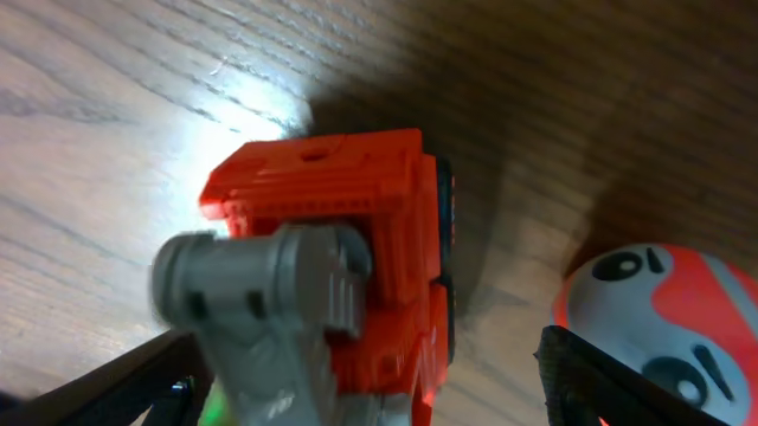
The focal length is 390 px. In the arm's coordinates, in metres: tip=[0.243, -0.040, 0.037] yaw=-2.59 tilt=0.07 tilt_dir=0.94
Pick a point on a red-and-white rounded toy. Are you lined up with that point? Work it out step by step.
Red-and-white rounded toy: pixel (663, 326)
Where the gripper would land: (374, 352)
Error right in the image ≈ 0.068 m
Error up in the image ≈ 0.010 m
Image right, in the arm's axes = (cos(yaw), sin(yaw)) = (cos(-2.59), sin(-2.59)) = (-0.852, -0.524)
Image up, in the arm's axes = (-sin(yaw), cos(yaw)) = (0.524, -0.852)
Move = error right × image right + error up × image up = 0.068 × (-0.852, -0.524) + 0.010 × (0.524, -0.852) = (-0.053, -0.044) m
Goal = tip + move = (0.243, -0.040) + (-0.053, -0.044) = (0.190, -0.084) m
Distance to move = √((-0.053)² + (-0.044)²) = 0.069 m
Lined up (within 0.02 m)? 0.069 ≥ 0.02, so no
